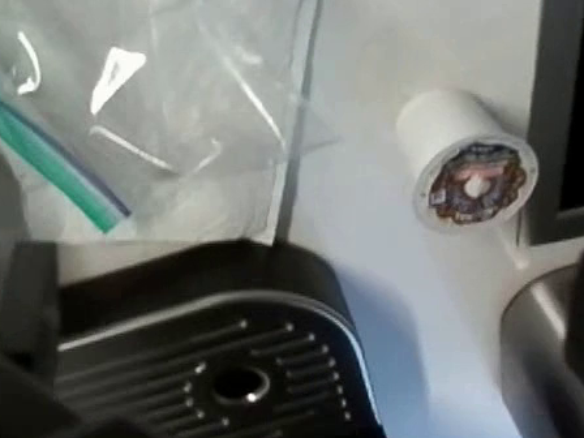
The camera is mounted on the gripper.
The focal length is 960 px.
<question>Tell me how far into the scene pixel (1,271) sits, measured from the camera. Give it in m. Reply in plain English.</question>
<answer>Pixel (1,271) lies at roughly 0.426 meters from the camera.</answer>
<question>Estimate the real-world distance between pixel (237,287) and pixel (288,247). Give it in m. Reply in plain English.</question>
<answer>distance from pixel (237,287) to pixel (288,247) is roughly 0.043 meters</answer>
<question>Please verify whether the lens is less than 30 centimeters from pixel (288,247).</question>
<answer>No.</answer>
